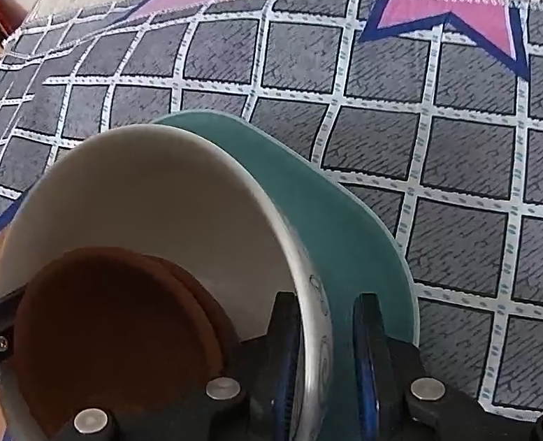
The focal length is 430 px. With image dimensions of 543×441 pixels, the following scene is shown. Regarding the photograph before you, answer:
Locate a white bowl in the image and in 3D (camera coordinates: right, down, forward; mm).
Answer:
(139, 197), at (-44, -7, 137)

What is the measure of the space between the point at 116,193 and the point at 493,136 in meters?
0.147

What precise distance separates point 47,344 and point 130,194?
0.185 feet

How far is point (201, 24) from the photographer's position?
8.32 inches

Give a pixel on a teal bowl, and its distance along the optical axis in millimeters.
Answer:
[321, 211], 128 millimeters

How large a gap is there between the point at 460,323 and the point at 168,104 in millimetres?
177

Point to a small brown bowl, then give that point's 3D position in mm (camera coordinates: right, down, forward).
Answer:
(111,344), at (-50, 38, 123)

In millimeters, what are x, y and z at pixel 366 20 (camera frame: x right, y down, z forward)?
(44, -96, 187)

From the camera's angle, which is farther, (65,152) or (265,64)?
(65,152)

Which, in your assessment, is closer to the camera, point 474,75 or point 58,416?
point 58,416

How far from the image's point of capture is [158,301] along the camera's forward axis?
117 millimetres

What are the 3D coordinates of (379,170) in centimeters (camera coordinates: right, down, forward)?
(4.4, -2.0, 17.1)

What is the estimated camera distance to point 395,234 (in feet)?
0.523

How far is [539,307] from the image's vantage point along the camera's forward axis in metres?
0.132

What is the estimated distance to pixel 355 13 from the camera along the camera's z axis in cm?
18.8

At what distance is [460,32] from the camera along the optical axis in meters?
0.172

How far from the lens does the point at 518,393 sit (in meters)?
0.124

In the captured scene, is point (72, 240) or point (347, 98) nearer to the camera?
point (72, 240)

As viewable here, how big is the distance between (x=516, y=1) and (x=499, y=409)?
0.181m

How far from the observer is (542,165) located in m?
0.147
